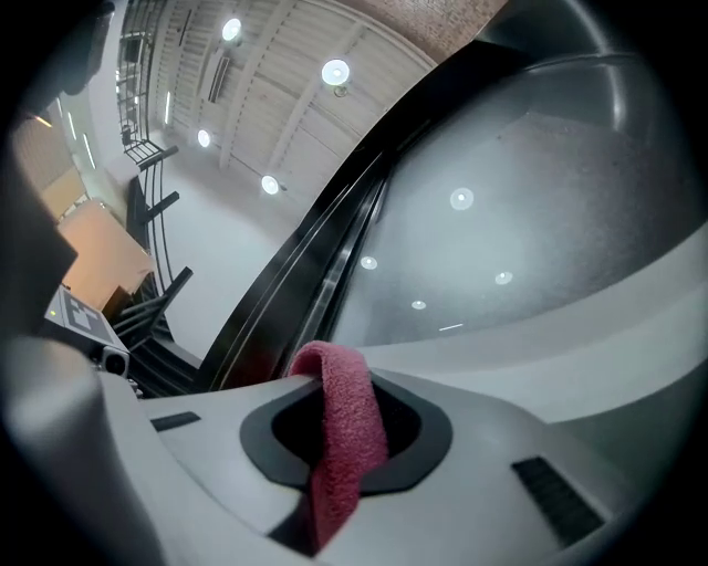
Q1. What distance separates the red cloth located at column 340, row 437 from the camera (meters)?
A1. Approx. 0.056m.

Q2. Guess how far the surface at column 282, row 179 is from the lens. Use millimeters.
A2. Approx. 4207mm.

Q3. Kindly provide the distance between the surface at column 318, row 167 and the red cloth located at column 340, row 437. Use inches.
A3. Approx. 196.8in.

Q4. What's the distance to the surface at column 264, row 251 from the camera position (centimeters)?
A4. Approx. 441.2cm.

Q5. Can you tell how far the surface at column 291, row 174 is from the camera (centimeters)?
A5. Approx. 406.4cm.

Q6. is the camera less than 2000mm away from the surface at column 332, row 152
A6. No.

